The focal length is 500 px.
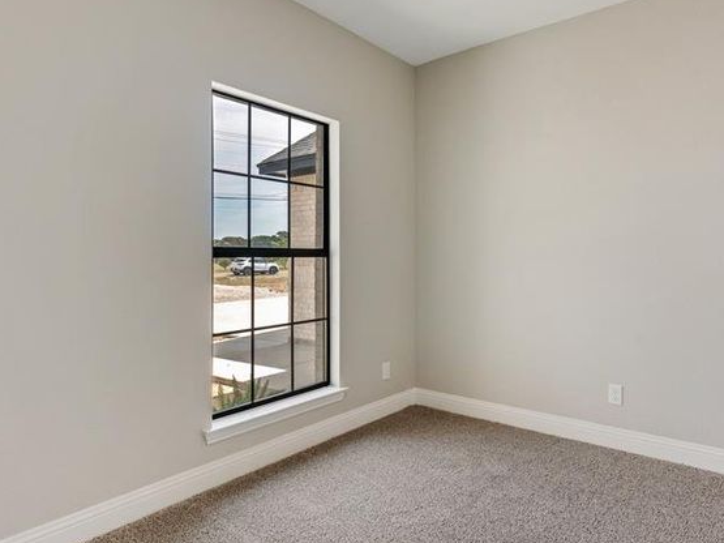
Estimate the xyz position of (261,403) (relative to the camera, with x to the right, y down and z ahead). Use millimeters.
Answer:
(-526, 725, 2921)

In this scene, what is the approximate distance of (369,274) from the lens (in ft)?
11.3

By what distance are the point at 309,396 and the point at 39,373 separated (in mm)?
1383

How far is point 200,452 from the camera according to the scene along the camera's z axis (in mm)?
2580

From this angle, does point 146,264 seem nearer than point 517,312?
Yes

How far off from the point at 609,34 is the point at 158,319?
2842mm

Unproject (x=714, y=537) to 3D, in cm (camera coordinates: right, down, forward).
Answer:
(141, 106, 187)

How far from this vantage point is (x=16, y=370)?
6.70 ft

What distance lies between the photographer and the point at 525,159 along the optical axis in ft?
10.2

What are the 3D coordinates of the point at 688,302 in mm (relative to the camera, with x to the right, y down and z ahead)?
(1750, 166, 2468)

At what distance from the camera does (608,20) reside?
106 inches

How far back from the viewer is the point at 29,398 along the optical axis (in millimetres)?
2076

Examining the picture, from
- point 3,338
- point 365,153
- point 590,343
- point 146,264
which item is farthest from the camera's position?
point 365,153

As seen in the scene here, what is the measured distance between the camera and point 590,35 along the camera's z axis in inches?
110

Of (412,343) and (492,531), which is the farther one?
(412,343)

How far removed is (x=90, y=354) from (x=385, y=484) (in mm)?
1436

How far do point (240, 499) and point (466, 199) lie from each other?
2.25 meters

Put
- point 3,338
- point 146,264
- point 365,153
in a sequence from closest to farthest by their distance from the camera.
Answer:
point 3,338 < point 146,264 < point 365,153

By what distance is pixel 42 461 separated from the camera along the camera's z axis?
2.11 meters

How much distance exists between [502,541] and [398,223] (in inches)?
86.5

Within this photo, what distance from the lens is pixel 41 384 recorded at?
2.10 metres

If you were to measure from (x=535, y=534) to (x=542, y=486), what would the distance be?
44 centimetres

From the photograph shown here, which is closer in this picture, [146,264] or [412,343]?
[146,264]
